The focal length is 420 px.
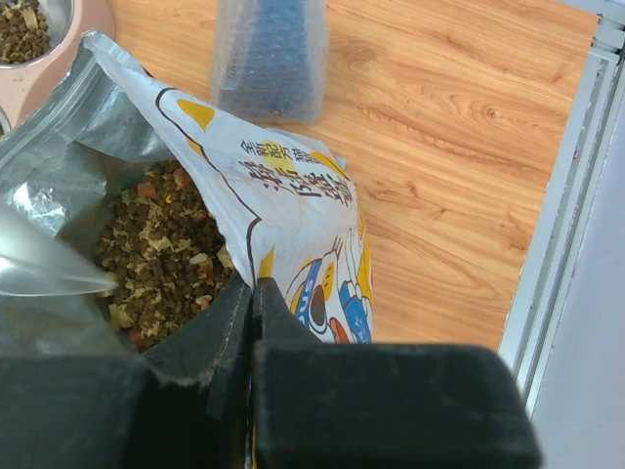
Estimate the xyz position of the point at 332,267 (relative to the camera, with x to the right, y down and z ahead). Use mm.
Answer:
(10, 17, 220)

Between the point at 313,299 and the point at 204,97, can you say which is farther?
the point at 204,97

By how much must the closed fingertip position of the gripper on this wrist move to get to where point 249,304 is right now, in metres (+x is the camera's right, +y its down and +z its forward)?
(0.004, 0.002, -0.035)

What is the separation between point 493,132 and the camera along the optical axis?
48.0cm

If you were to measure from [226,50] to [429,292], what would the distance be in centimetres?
31.1

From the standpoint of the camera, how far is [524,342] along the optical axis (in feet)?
1.624

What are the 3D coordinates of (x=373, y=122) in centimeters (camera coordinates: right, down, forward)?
(6.5, -12.1, 46.2)

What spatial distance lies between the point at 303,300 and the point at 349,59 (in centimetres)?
36.3

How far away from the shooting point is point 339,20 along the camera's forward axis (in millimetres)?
466

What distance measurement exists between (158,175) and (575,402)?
0.482 meters

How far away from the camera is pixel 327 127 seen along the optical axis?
455mm

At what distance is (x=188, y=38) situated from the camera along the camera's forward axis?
442 mm

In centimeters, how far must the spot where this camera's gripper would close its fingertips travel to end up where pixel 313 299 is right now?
5.1

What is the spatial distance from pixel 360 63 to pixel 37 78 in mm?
329

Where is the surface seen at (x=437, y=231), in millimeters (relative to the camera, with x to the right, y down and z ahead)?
(133, -4, 463)

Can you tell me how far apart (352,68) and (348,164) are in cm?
10.7

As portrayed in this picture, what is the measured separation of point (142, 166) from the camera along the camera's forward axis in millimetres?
249

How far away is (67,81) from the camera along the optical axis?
0.169 meters

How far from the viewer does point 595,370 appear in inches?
18.22

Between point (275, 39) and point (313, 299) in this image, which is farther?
point (275, 39)

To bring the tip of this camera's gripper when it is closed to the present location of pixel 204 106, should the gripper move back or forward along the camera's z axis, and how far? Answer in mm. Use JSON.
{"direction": "forward", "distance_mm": 38}

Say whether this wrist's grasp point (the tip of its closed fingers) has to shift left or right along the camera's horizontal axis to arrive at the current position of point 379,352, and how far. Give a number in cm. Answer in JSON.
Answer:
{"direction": "right", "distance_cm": 2.6}

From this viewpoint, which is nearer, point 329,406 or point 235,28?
point 329,406

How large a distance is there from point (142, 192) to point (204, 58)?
0.246 metres

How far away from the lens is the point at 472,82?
481 millimetres

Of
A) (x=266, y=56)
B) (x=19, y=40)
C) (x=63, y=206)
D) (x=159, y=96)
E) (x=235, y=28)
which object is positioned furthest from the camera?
(x=19, y=40)

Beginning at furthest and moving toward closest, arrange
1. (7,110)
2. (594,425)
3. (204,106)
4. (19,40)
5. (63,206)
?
(594,425) > (19,40) > (7,110) > (63,206) > (204,106)
